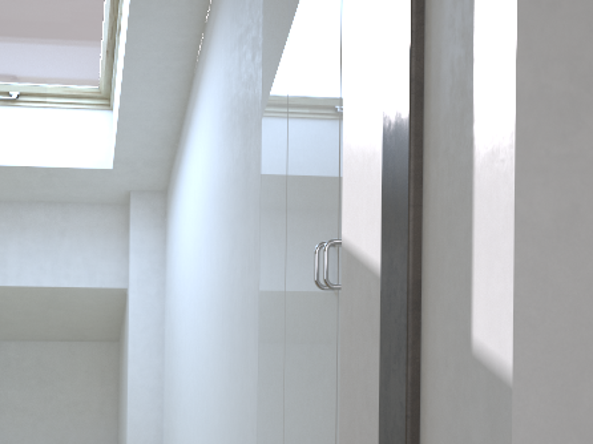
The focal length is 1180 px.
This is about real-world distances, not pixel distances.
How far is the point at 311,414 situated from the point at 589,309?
5.69 feet

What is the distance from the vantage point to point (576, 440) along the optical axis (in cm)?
131

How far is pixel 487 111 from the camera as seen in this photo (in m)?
1.41

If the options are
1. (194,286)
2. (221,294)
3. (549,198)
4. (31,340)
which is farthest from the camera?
(31,340)

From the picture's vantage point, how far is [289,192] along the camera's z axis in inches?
133

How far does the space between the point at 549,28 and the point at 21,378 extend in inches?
256

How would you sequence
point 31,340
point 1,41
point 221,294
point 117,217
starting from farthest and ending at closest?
point 31,340 > point 117,217 > point 1,41 > point 221,294

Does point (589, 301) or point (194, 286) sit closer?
point (589, 301)

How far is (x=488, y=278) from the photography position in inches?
54.4

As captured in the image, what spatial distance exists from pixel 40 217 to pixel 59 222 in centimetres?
11

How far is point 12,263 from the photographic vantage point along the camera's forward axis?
21.7 feet

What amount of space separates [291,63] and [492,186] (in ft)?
6.75

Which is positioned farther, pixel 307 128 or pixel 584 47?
pixel 307 128

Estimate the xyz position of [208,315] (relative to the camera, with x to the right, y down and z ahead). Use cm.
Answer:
(-37, 40, 495)

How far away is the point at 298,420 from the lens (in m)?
3.15

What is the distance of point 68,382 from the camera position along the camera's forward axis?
7.46 meters

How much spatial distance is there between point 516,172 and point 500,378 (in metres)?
0.23

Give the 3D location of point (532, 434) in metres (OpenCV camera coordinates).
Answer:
(0.26, 0.23, 1.30)

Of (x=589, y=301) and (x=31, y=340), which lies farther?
(x=31, y=340)

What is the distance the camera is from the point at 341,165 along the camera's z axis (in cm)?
276

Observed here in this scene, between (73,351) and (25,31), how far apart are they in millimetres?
2403

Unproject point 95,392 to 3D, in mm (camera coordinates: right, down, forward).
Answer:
(-1295, 1098, 7490)

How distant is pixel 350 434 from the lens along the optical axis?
1993 mm
